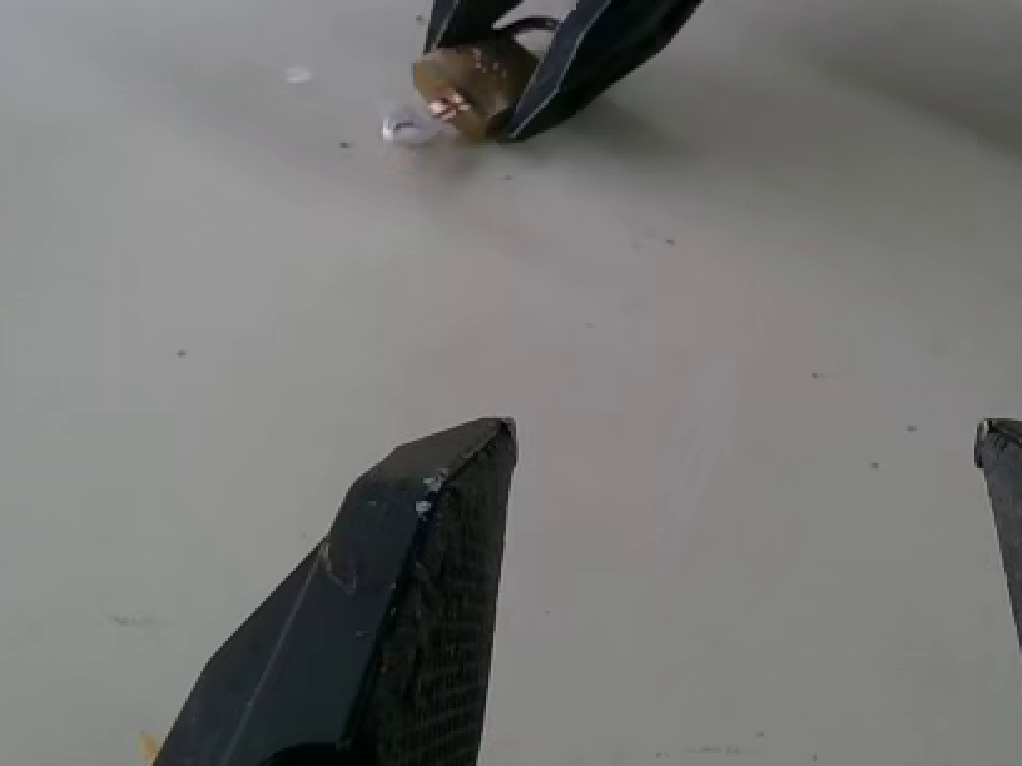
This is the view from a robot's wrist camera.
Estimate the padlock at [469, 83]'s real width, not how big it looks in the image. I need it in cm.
I'd say 2.3 cm.
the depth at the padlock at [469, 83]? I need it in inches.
Roughly 9.1 in.
